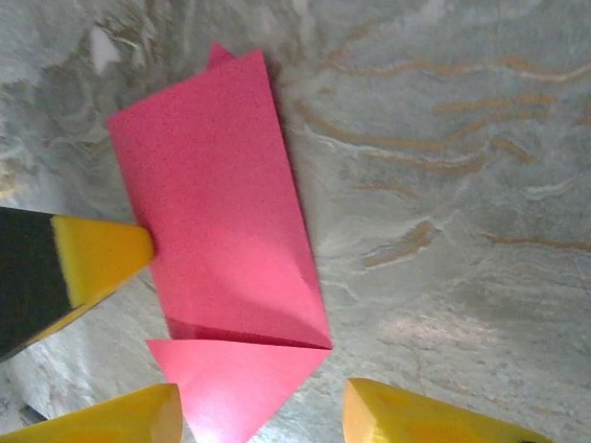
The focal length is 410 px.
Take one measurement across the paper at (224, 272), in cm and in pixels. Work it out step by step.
Actual size ≈ 14.7 cm
Edge pixels: (184, 80), (258, 429)
Size in the image = sqrt((258 - 184)^2 + (429 - 80)^2) = 357 px
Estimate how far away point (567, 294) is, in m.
0.087
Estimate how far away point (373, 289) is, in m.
0.120
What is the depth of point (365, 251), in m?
0.118
